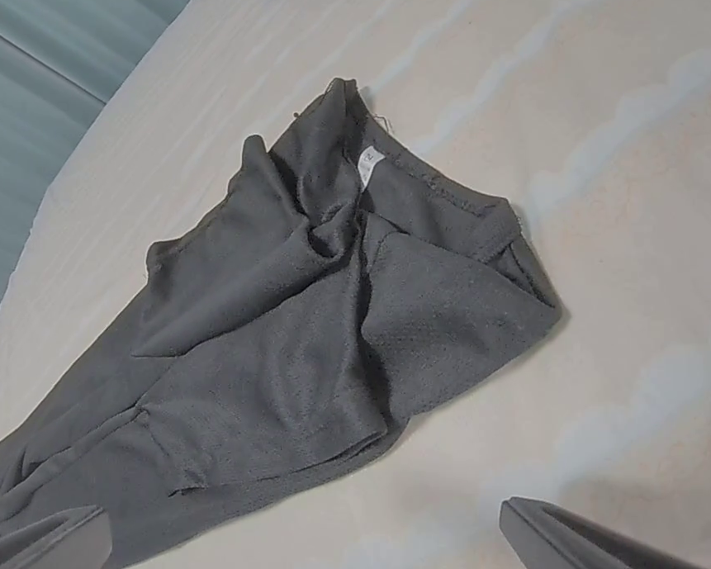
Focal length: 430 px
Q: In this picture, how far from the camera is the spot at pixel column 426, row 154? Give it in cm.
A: approx. 20.6 cm
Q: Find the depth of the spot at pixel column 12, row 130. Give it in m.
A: approx. 1.418 m
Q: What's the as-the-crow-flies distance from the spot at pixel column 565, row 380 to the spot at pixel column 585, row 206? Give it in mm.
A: approx. 61 mm
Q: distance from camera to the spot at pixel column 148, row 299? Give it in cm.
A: approx. 28.9 cm
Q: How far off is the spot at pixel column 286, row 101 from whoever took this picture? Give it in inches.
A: approx. 12.7 in
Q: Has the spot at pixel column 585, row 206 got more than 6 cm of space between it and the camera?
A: yes
